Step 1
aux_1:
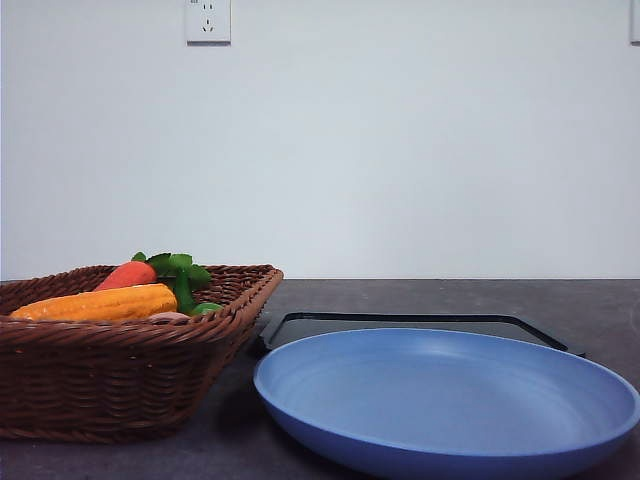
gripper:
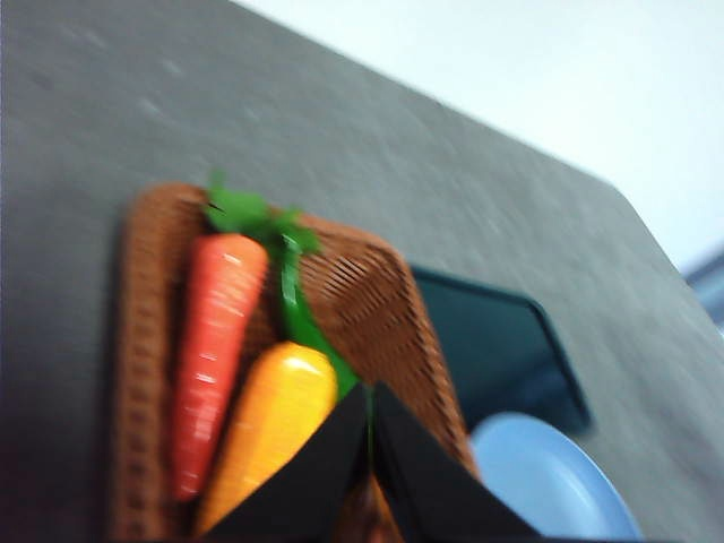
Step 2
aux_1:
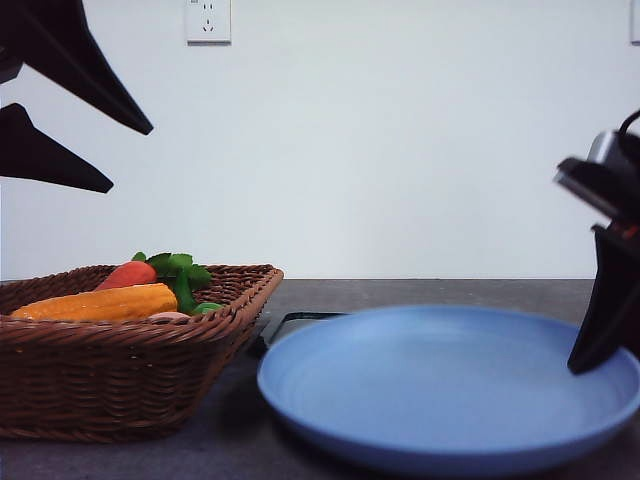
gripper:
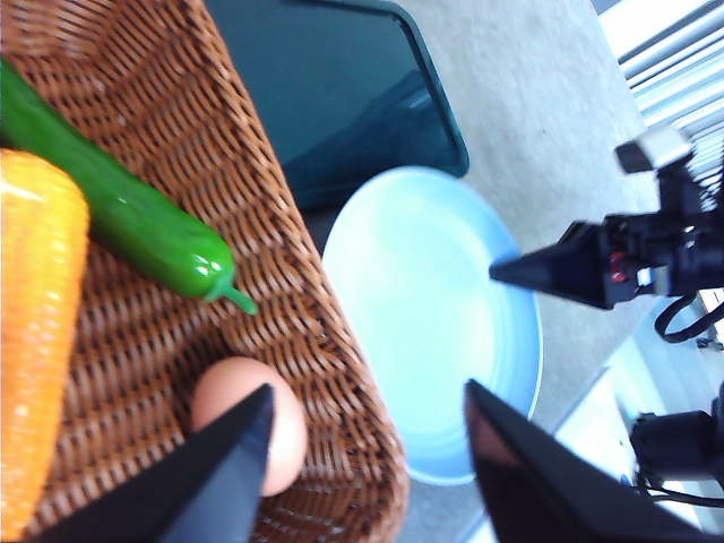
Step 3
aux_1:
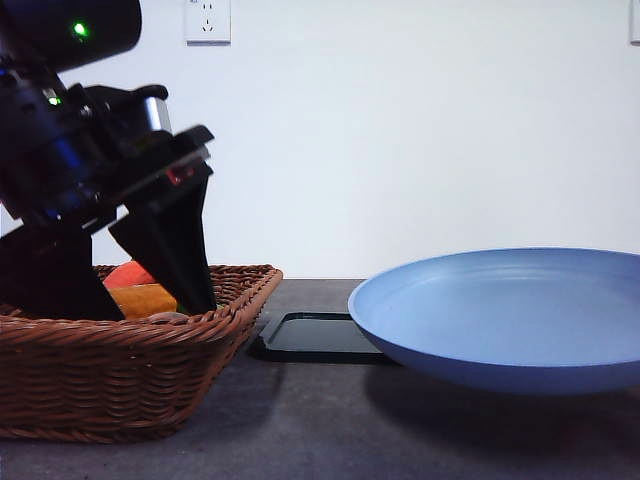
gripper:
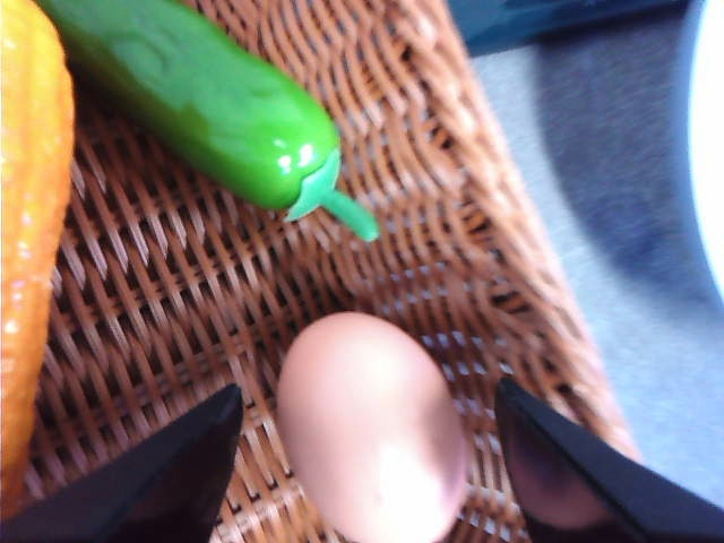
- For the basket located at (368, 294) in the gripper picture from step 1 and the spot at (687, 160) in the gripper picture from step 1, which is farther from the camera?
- The spot at (687, 160) in the gripper picture from step 1
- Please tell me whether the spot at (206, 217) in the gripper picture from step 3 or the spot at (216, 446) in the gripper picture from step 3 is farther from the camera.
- The spot at (206, 217) in the gripper picture from step 3
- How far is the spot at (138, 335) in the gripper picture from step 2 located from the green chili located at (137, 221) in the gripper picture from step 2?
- 5.2 centimetres
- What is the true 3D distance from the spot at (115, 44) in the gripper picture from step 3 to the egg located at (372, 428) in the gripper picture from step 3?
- 10.5 centimetres
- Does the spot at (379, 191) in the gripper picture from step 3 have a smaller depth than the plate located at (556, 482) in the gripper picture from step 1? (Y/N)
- Y
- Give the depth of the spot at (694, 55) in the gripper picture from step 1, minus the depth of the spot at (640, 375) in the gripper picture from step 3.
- 67.0 centimetres
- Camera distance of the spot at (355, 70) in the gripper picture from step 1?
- 72.0 centimetres
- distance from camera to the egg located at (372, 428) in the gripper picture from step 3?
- 11.7 centimetres
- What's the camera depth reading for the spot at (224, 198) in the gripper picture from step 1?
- 31.1 centimetres
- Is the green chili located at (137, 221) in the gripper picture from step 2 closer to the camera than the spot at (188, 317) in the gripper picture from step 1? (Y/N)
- Y
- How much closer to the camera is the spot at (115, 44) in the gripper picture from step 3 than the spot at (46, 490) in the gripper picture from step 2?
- 7.3 centimetres
